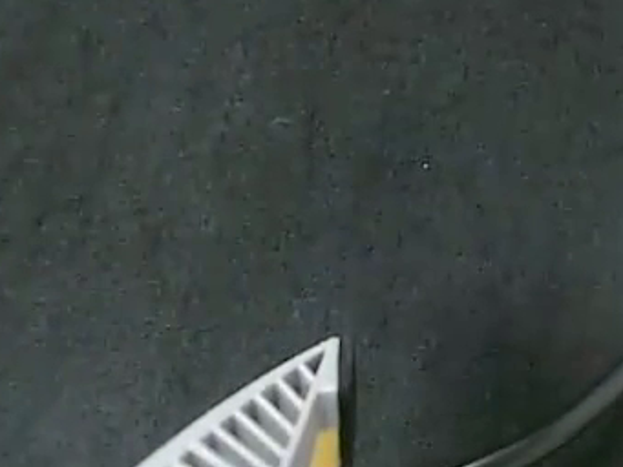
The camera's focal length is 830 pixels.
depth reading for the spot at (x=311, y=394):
0.114 metres.
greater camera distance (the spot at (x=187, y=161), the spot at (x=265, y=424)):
The spot at (x=187, y=161).
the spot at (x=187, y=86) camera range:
0.185 metres.
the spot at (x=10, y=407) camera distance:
0.175 metres.
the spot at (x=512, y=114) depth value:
0.174 metres.
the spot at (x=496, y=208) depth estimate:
0.170 metres.
